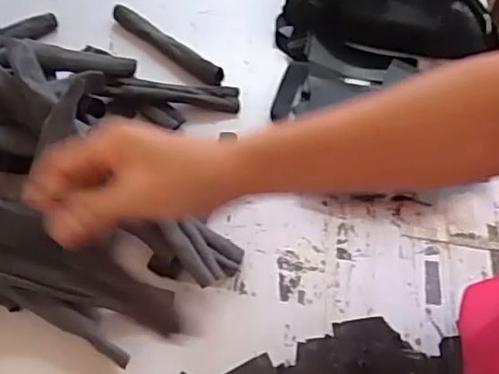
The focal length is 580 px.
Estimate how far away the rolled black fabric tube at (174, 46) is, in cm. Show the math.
Opposite edges: (112, 10), (222, 82)
Real span: about 17.9 cm
Apparent span = sqrt((222 - 112)^2 + (82 - 10)^2) = 131 px
Depth = focal length * real span / apparent span = 580 * 17.9 / 131 = 79.3 cm
